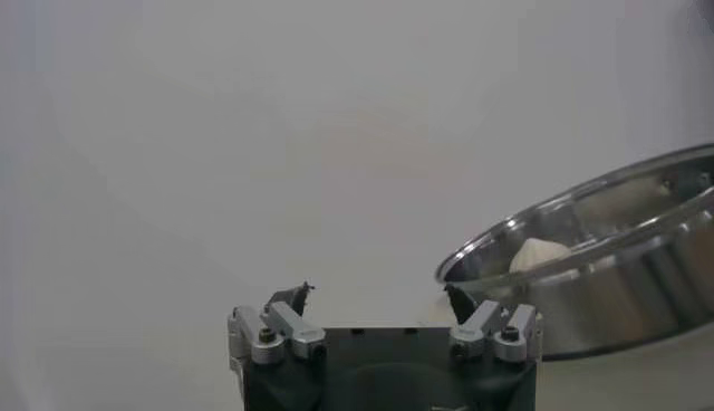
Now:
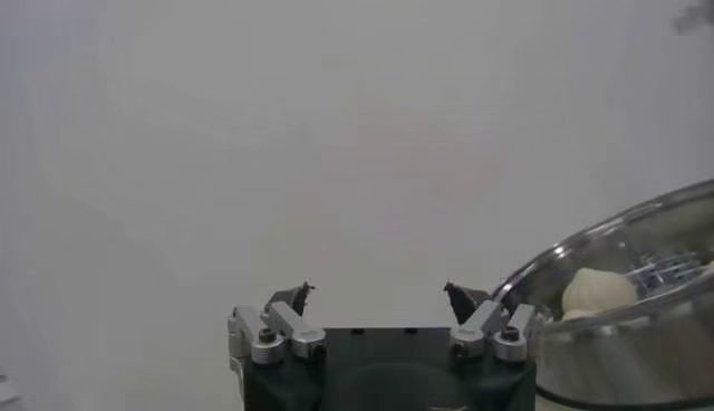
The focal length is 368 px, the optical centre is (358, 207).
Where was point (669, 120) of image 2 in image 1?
[626, 113]
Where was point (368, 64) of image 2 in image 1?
[343, 33]
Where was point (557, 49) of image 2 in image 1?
[528, 36]
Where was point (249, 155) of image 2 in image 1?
[214, 117]
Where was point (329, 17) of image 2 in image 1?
out of view
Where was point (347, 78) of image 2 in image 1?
[320, 46]
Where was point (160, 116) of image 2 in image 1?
[120, 69]
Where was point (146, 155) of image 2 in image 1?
[104, 109]
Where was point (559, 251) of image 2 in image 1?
[511, 224]
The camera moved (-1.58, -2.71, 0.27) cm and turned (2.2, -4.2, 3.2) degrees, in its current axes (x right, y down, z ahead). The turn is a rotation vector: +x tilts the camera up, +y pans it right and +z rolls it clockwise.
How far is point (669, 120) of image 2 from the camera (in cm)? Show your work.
Match in image 1: (626, 113)
Lens distortion: small
Without the rotation = (626, 113) rotated by (-2.2, 4.2, -3.2) degrees = (661, 107)
Shift in y = 107 − 120 = -13 px
Pixels from centre = 107 − 207 = -100 px
Depth = (focal length × move down − pixels from centre × move ahead) ÷ shift = (368 × (-2.71) − (-100) × 0.27) ÷ (-13) = (-997.28 − (-27)) ÷ (-13) = -970.28 ÷ (-13) = 74.6 cm
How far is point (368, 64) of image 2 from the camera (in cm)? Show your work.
Match in image 1: (343, 33)
Lens distortion: small
Without the rotation = (343, 33) rotated by (-2.2, 4.2, -3.2) degrees = (361, 51)
Shift in y = 51 − 64 = -13 px
Pixels from centre = 51 − 207 = -156 px
Depth = (focal length × move down − pixels from centre × move ahead) ÷ shift = (368 × (-2.71) − (-156) × 0.27) ÷ (-13) = (-997.28 − (-42.12)) ÷ (-13) = -955.16 ÷ (-13) = 73.5 cm
